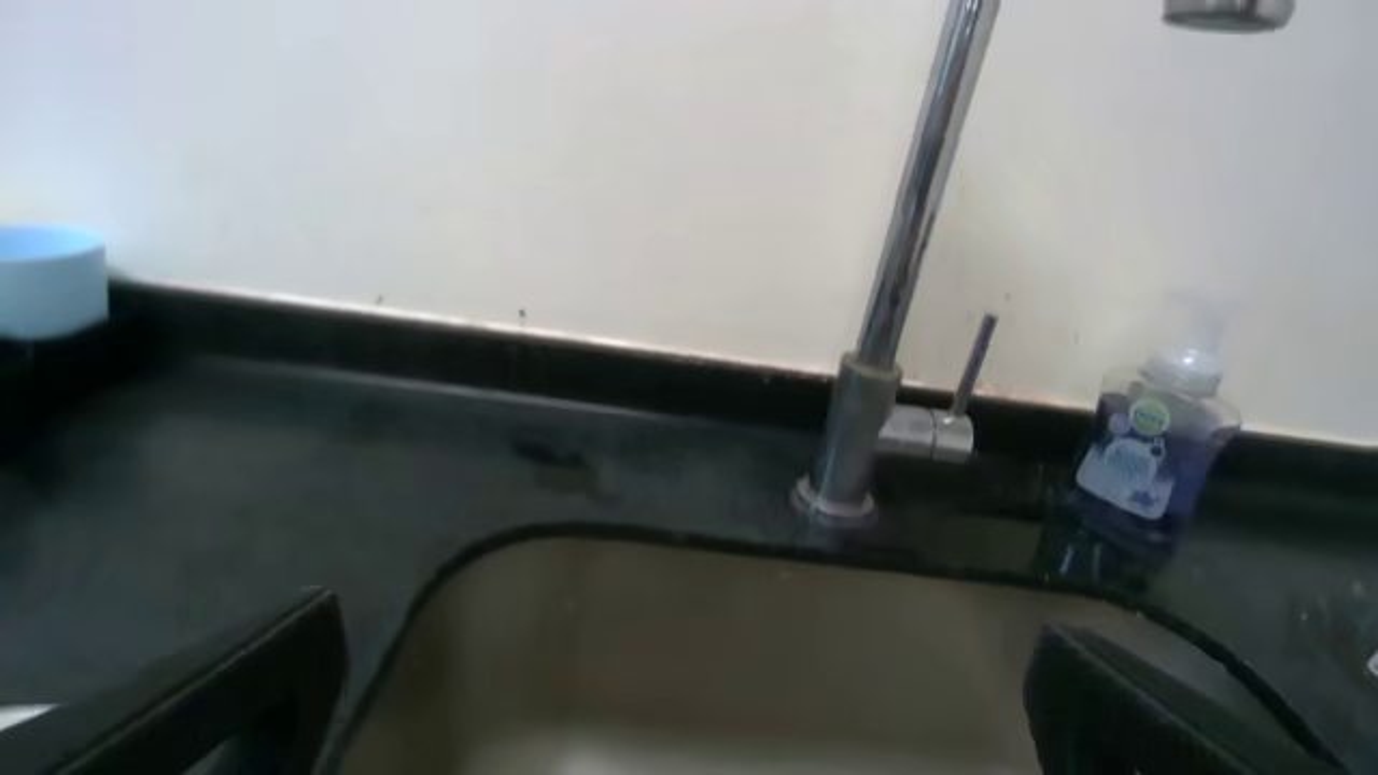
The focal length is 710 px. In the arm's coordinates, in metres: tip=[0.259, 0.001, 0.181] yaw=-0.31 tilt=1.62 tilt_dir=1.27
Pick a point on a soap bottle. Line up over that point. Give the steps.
Soap bottle: pixel (1155, 440)
Where the gripper would land: below the image
Gap right in the image ≈ 0.297 m
Gap up in the image ≈ 0.313 m
Image right, in the arm's axes = (cos(yaw), sin(yaw)) = (cos(-0.31), sin(-0.31)) = (0.952, -0.305)
Image up, in the arm's axes = (-sin(yaw), cos(yaw)) = (0.305, 0.952)
Move = gap right × image right + gap up × image up = 0.297 × (0.952, -0.305) + 0.313 × (0.305, 0.952) = (0.378, 0.207) m
New position = tip + move = (0.259, 0.001) + (0.378, 0.207) = (0.637, 0.208) m
Length of the move = √(0.378² + 0.207²) = 0.431 m
Lined up before moving (within 0.02 m)? 0.431 ≥ 0.02, so no
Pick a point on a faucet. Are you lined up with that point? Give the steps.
Faucet: pixel (905, 237)
Where the gripper would land: below the image
Gap right in the image ≈ 0.109 m
Gap up in the image ≈ 0.299 m
Image right, in the arm's axes = (cos(yaw), sin(yaw)) = (cos(-0.31), sin(-0.31)) = (0.952, -0.305)
Image up, in the arm's axes = (-sin(yaw), cos(yaw)) = (0.305, 0.952)
Move = gap right × image right + gap up × image up = 0.109 × (0.952, -0.305) + 0.299 × (0.305, 0.952) = (0.195, 0.251) m
New position = tip + move = (0.259, 0.001) + (0.195, 0.251) = (0.454, 0.252) m
Length of the move = √(0.195² + 0.251²) = 0.318 m
Lined up (within 0.02 m)? 0.318 ≥ 0.02, so no
